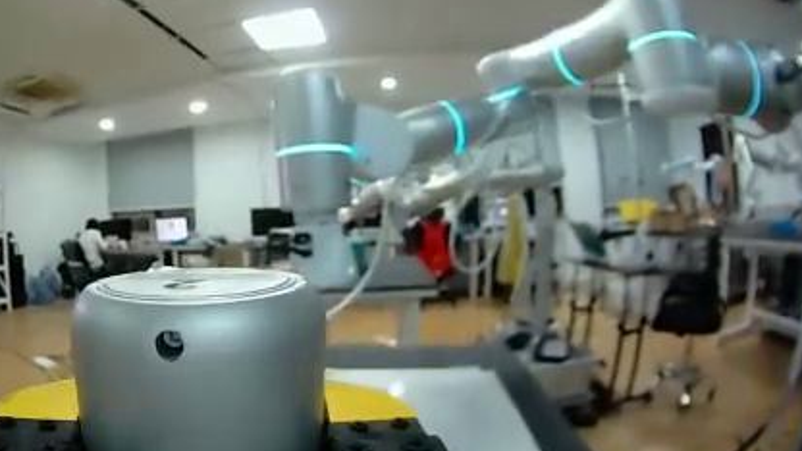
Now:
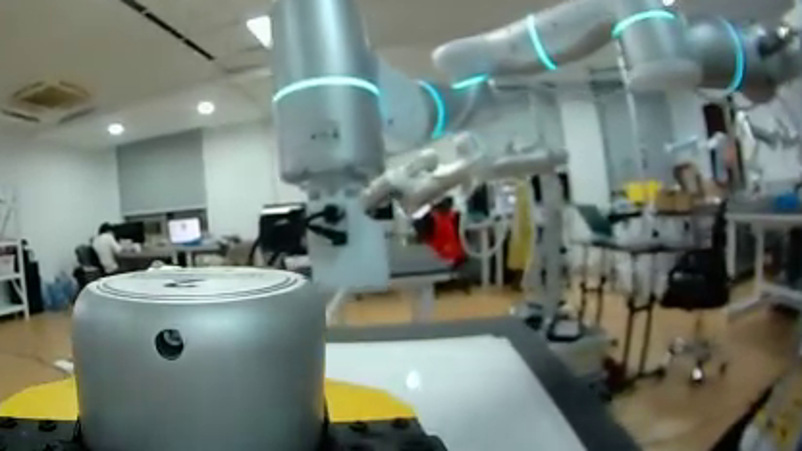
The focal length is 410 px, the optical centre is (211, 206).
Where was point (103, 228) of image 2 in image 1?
[89, 224]
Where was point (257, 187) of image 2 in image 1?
[246, 188]
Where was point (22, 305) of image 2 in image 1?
[5, 298]
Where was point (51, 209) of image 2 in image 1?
[38, 202]
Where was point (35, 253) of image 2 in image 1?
[20, 246]
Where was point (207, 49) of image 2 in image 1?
[201, 47]
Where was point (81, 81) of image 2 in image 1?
[74, 76]
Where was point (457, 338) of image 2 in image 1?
[440, 366]
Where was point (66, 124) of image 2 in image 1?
[57, 118]
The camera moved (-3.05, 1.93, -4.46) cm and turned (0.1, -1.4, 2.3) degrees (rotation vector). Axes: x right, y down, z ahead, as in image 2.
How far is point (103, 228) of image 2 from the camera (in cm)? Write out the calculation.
Same point in image 1: (89, 224)
Lens distortion: small
With the camera's turn undone = (89, 224) rotated by (-0.1, 1.4, -2.3) degrees = (101, 229)
Shift in x = 101 - 103 = -2 px, too small to triangulate
Depth by eye ≈ 577.8 cm
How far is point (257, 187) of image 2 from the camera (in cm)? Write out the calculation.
Same point in image 1: (246, 188)
Lens distortion: small
With the camera's turn undone = (246, 188) rotated by (-0.1, 1.4, -2.3) degrees = (255, 187)
Shift in x = 255 - 257 = -2 px, too small to triangulate
Depth by eye ≈ 531.5 cm
